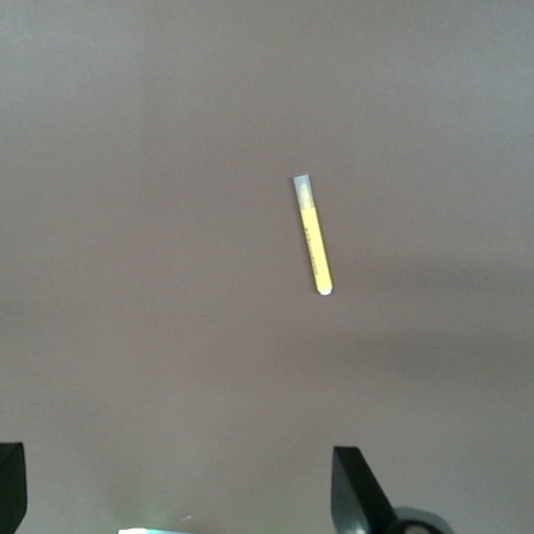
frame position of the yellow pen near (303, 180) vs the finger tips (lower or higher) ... higher
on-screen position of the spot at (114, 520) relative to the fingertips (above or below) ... below
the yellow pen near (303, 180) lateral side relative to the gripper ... right
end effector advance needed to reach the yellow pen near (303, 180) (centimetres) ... 39.7
